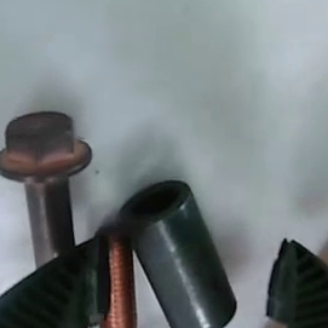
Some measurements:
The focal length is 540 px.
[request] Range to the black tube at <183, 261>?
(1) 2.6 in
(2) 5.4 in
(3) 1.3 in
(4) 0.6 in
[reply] 2
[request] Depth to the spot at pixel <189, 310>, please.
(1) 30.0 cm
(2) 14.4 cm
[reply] 2
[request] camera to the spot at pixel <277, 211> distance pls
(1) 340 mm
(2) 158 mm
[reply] 2
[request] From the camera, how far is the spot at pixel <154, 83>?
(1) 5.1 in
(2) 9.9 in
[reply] 1
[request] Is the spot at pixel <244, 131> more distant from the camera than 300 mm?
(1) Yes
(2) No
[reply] 2
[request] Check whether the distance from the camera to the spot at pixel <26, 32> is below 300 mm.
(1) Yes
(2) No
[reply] 1
